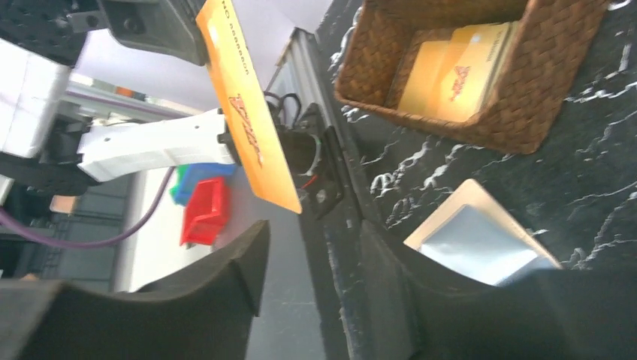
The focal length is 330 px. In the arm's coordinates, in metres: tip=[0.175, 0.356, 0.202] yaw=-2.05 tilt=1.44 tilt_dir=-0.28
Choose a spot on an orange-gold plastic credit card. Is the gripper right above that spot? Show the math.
Orange-gold plastic credit card: at (230, 69)
Spot straight below the gripper: (502, 263)
Offset right in the image: about 0.024 m (as if seen from straight overhead; perspective puts the point's pixel left of the landing spot)
Offset up in the image: about 0.046 m
Image right, in the arm's axes = (cos(yaw), sin(yaw)) = (cos(-2.05), sin(-2.05)) = (-0.461, -0.887)
Image up, in the arm's axes = (-sin(yaw), cos(yaw)) = (0.887, -0.461)
Move = offset right * image right + offset up * image up = 0.024 * (-0.461, -0.887) + 0.046 * (0.887, -0.461) = (0.030, -0.042) m
Target = tip + move = (0.175, 0.356) + (0.030, -0.042) = (0.205, 0.314) m
Distance to move = sqrt(0.030^2 + (-0.042)^2) = 0.052 m
Lined up (within 0.02 m)? 0.052 >= 0.02, so no
